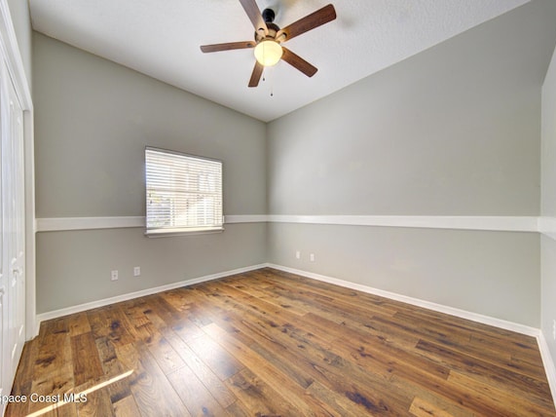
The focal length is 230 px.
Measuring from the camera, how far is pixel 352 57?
2.66 metres

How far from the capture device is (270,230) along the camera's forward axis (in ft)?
14.2

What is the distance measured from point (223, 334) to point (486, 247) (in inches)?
103

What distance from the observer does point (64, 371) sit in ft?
4.83

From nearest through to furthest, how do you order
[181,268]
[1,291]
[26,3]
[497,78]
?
[1,291]
[26,3]
[497,78]
[181,268]

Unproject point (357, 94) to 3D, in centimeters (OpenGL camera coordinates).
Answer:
(107, 157, -316)

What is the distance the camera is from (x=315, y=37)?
2.32 meters

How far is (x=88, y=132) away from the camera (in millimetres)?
2385

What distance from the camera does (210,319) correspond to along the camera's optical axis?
2248mm

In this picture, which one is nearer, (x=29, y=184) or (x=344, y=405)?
(x=344, y=405)

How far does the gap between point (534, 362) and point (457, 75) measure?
2563mm

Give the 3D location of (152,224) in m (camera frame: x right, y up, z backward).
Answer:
(-1.66, -0.21, -2.87)

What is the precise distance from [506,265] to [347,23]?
106 inches

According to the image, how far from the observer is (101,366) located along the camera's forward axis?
153 cm

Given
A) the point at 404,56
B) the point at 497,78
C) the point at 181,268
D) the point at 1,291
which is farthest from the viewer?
the point at 181,268

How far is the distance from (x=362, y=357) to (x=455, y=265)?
148 cm

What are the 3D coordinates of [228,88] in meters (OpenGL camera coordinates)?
(-0.73, 1.72, -3.18)

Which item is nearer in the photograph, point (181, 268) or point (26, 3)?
point (26, 3)

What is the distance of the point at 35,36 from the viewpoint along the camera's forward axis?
2092 millimetres

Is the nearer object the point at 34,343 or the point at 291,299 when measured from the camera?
the point at 34,343

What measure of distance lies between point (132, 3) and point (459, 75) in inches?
124

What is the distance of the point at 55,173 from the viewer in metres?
2.18

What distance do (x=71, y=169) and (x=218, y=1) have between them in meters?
2.19
